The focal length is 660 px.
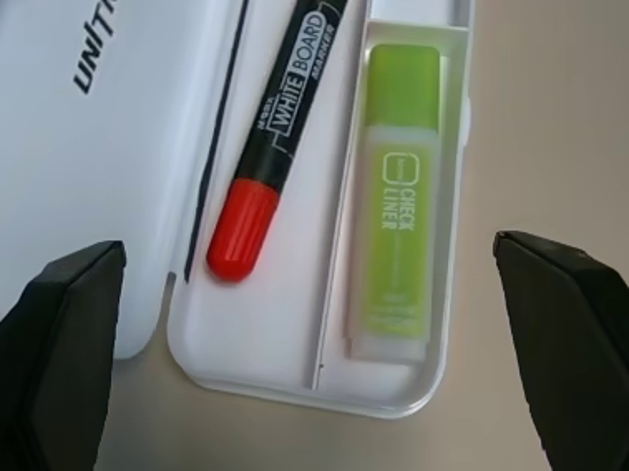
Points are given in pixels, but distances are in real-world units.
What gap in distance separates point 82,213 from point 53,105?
0.030m

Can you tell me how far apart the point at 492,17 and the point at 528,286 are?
175mm

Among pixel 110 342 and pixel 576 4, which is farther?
pixel 576 4

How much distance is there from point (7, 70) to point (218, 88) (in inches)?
3.34

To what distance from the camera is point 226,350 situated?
20.5cm

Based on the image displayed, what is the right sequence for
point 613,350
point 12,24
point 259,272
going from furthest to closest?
point 259,272, point 12,24, point 613,350

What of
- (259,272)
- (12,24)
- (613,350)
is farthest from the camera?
(259,272)

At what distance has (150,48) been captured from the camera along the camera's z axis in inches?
8.18

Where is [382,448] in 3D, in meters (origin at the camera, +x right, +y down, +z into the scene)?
(0.020, 0.064, 0.199)

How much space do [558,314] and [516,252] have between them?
0.018 meters

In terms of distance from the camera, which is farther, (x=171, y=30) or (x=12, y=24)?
(x=171, y=30)

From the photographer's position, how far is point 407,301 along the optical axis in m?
0.208

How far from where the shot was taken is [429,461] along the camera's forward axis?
0.198 meters

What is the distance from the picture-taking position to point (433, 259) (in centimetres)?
21.7

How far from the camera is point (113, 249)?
115mm

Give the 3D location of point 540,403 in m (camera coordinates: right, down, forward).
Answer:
(0.036, 0.027, 0.109)

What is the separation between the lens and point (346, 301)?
21.3 cm

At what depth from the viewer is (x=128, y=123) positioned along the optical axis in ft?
0.646

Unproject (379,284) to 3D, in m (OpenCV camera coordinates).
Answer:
(0.020, 0.015, 0.208)

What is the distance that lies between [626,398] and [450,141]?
6.20 inches

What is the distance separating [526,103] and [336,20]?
7.6 cm

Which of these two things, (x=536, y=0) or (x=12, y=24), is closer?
(x=12, y=24)

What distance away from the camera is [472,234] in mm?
227
